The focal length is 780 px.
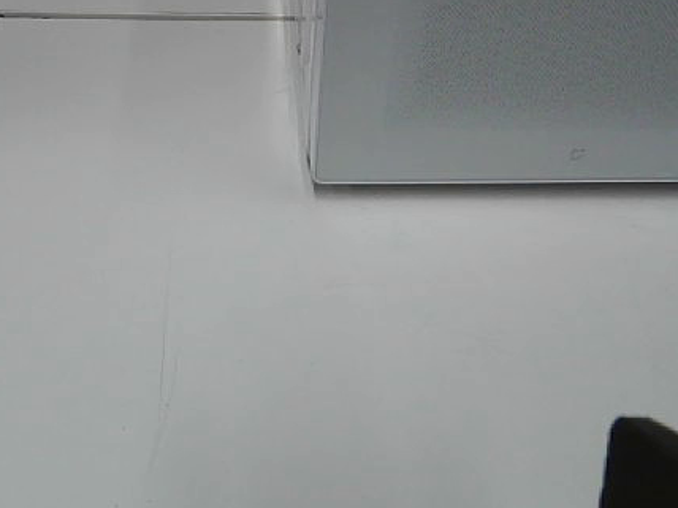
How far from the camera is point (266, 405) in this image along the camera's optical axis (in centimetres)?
43.5

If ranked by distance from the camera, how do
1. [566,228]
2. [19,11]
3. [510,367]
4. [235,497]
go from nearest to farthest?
[235,497]
[510,367]
[566,228]
[19,11]

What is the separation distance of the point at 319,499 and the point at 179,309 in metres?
0.149

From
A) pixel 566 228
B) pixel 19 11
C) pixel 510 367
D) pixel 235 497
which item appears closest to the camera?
pixel 235 497

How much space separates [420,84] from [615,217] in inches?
6.87

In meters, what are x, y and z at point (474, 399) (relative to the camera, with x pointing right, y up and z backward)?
(0.076, -0.082, -0.448)

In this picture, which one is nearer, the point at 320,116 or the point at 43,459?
the point at 43,459

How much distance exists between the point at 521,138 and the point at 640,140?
82 millimetres

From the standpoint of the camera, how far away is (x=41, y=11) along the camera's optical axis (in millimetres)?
699

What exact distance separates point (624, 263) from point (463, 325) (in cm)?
12.5

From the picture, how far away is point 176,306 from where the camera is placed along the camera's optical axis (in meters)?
0.480

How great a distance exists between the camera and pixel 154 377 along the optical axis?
0.443 m

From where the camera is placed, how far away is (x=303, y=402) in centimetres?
43.8

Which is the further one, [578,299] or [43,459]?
[578,299]

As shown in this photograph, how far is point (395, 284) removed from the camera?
0.503 meters

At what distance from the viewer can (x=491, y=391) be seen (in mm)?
451

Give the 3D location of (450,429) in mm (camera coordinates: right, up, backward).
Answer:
(61, -96, -433)

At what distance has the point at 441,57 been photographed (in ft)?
1.567

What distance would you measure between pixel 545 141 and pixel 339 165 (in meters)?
0.139

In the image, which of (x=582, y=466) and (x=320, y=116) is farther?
(x=320, y=116)

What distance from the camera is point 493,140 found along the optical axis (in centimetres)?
53.2

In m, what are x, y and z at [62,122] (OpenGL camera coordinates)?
(-0.214, 0.102, -0.596)

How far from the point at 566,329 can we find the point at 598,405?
0.053 metres
